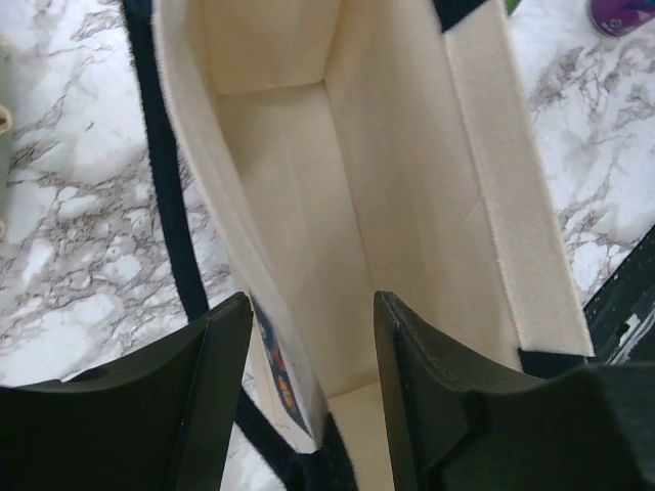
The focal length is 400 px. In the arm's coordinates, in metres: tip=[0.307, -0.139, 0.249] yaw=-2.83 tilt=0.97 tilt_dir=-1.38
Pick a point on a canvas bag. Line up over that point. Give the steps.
Canvas bag: pixel (331, 178)
Where the gripper would land: (279, 291)
Error right in the picture ~ 0.049 m
Error up in the picture ~ 0.109 m
Picture right, in the arm's axes = (cos(yaw), sin(yaw)) = (cos(-2.83), sin(-2.83)) = (-0.952, -0.307)
Picture up, in the arm's axes = (-sin(yaw), cos(yaw)) = (0.307, -0.952)
Move = error right * picture right + error up * picture up = 0.049 * (-0.952, -0.307) + 0.109 * (0.307, -0.952) = (-0.013, -0.119) m
New position = tip + move = (0.307, -0.139) + (-0.013, -0.119) = (0.294, -0.258) m
Length of the move = sqrt((-0.013)**2 + (-0.119)**2) = 0.120 m
Already lined up (within 0.02 m)? 0.120 >= 0.02, so no
